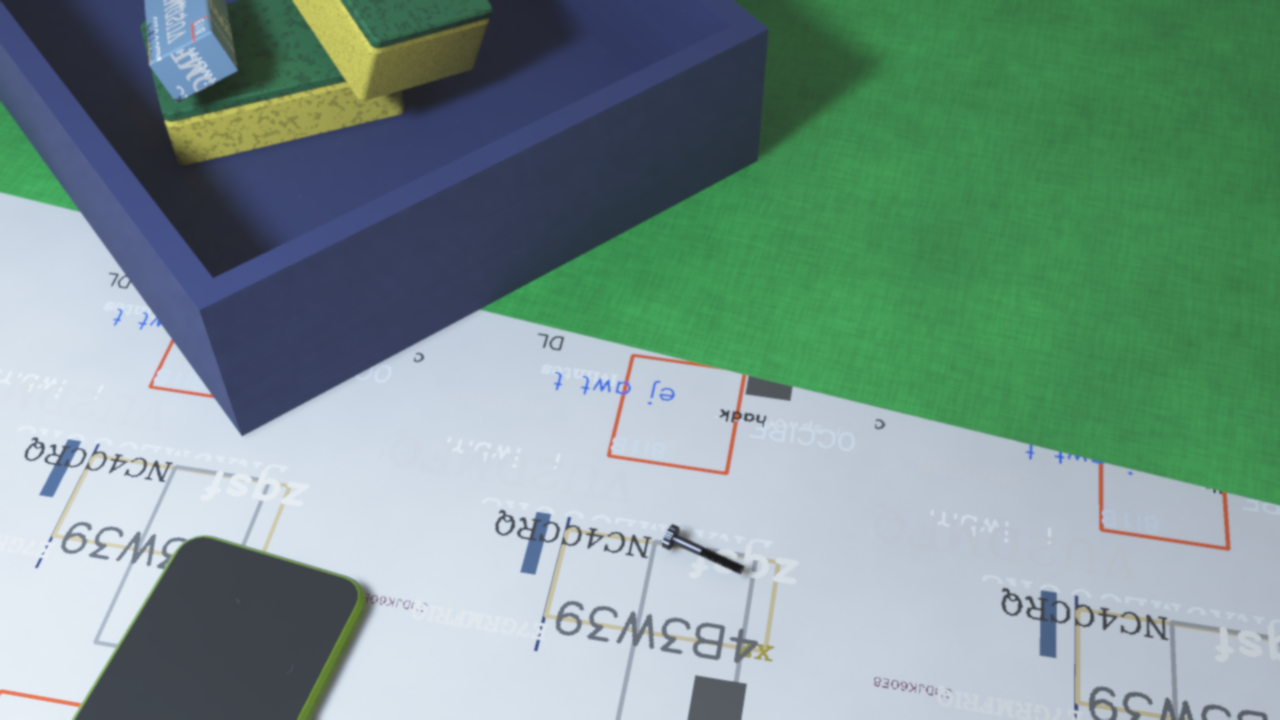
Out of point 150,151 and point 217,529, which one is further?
point 150,151

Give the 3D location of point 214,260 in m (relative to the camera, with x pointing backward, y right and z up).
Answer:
(-0.654, -0.181, 0.042)

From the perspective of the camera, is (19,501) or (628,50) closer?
(19,501)

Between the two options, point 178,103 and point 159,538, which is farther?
point 178,103

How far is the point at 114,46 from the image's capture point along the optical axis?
2.437 feet

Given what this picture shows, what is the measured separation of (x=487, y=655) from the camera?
0.54 meters

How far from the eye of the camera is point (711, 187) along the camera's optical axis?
68.6cm

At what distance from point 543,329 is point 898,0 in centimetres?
27.4

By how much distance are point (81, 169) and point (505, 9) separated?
236 millimetres

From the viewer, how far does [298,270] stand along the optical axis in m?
0.56

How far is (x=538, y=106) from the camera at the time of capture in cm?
71.6

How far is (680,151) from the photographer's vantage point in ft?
2.15

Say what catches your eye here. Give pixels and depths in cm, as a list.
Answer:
- box [189,44]: 63.4 cm

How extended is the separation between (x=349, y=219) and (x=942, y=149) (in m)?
0.28

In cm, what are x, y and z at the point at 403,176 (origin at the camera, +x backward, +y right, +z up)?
(-68.6, -10.6, 8.2)

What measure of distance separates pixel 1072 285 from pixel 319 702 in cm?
35.0

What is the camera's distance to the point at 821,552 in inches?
22.30

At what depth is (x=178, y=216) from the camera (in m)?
0.67
